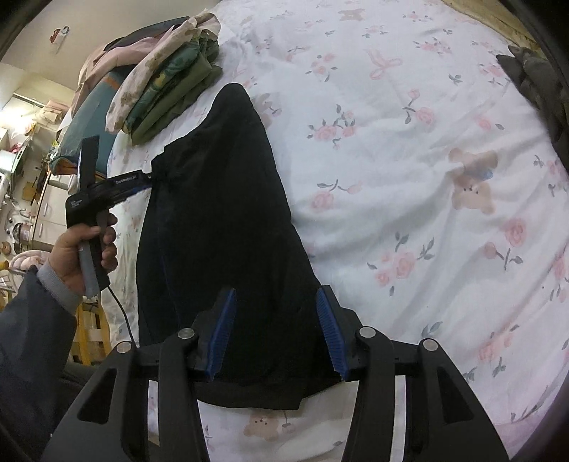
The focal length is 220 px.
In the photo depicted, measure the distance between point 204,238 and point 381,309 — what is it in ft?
0.581

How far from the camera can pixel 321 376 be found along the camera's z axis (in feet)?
0.474

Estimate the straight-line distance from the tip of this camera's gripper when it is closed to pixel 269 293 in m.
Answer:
0.052

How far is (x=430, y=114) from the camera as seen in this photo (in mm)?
139

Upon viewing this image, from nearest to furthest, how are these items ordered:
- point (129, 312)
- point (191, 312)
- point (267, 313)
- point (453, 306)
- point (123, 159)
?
point (453, 306) < point (267, 313) < point (191, 312) < point (129, 312) < point (123, 159)

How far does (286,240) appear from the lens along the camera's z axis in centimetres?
18.2

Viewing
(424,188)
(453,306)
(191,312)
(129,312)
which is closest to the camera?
(453,306)

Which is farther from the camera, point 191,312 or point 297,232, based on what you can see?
point 191,312

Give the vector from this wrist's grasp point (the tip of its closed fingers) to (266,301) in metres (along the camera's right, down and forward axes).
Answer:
(-0.010, 0.018, 0.050)

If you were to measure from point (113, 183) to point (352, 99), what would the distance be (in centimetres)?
29.4

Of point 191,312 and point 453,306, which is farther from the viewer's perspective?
point 191,312

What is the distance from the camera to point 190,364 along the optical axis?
0.064m

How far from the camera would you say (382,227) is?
15.3 cm

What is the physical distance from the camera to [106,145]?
481 millimetres

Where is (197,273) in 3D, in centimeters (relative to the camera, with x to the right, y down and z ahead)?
(-8.2, 3.7, 21.6)

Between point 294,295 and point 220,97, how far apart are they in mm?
282

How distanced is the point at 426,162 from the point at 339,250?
0.341 feet

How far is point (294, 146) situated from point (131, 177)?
0.211 meters

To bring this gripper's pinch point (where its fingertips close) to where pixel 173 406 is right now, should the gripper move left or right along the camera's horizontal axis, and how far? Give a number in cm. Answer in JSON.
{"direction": "left", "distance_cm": 3.0}

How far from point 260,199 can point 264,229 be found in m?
0.029

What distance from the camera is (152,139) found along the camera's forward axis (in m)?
0.401

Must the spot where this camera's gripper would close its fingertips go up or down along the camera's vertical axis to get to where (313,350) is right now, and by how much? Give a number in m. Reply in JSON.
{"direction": "down", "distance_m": 0.051}

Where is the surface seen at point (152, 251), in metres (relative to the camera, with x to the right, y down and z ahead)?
(-0.175, 0.020, 0.274)

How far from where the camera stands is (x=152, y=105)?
352 millimetres

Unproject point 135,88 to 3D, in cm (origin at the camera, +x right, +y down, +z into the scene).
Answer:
(-29.5, -31.2, 30.5)

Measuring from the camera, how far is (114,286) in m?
0.331

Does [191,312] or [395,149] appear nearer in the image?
[395,149]
